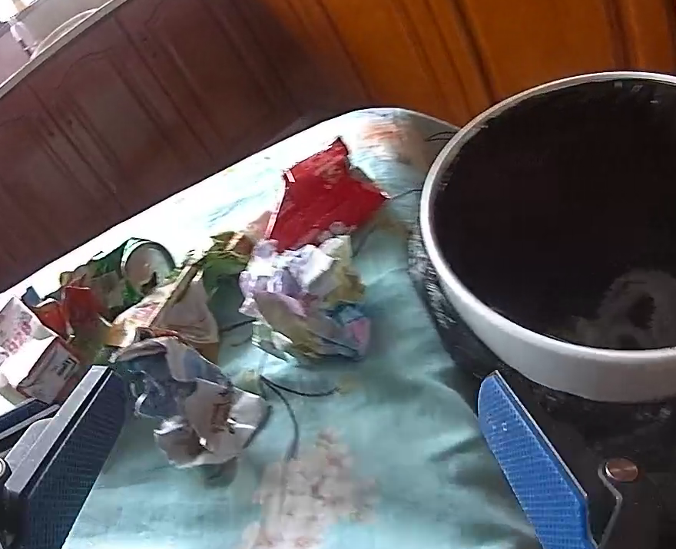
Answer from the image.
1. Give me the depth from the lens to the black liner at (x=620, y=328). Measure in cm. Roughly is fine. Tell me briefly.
Looks like 28 cm.
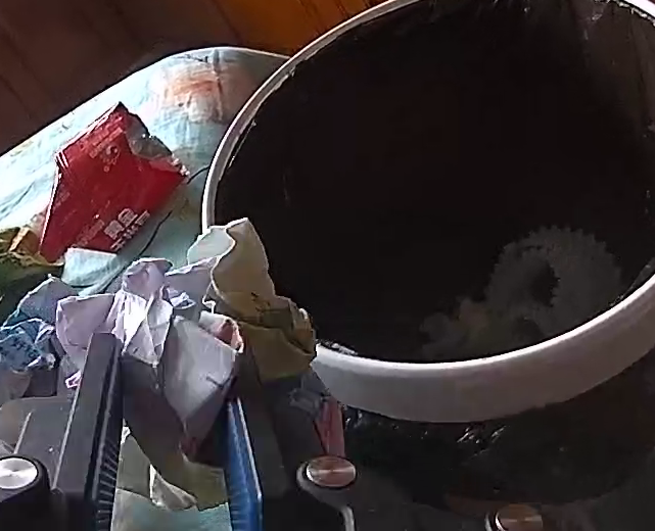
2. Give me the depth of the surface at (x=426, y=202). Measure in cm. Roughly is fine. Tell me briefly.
Looks like 32 cm.
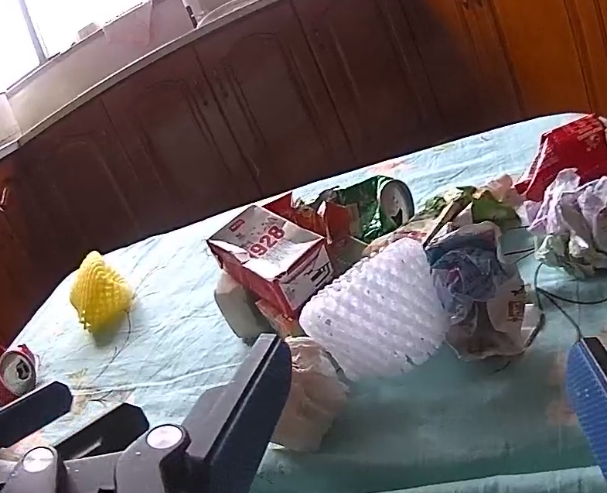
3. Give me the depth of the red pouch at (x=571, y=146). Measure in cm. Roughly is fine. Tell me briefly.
Looks like 28 cm.
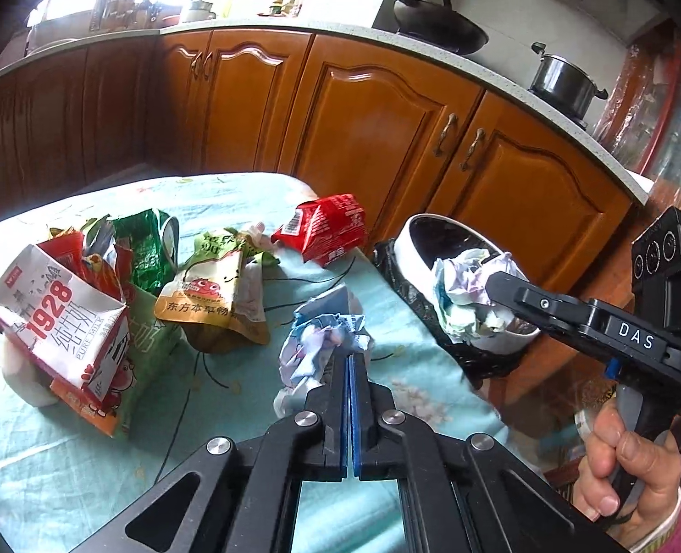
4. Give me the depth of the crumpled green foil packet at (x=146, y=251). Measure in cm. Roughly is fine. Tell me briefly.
Looks like 17 cm.
